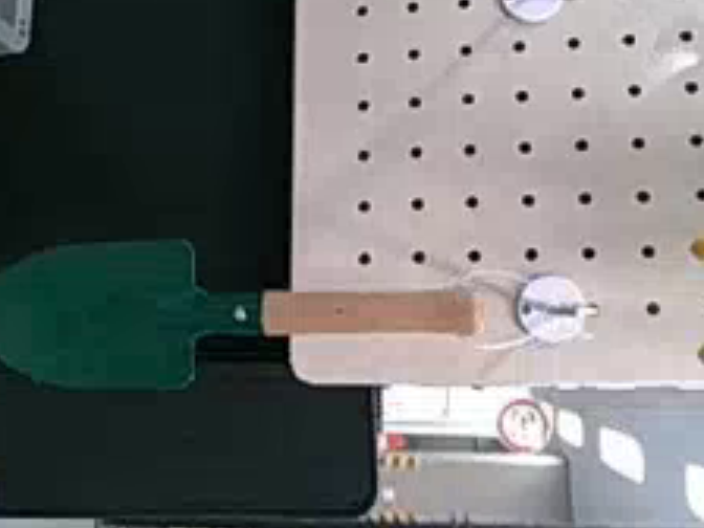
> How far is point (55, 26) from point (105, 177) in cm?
11.4
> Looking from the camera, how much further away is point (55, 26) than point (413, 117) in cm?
5.9
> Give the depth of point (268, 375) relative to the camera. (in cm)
36.9
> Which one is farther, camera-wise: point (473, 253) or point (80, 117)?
point (80, 117)
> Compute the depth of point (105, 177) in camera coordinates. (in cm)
41.5
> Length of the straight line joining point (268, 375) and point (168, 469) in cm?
9.7
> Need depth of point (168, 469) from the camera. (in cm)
40.6
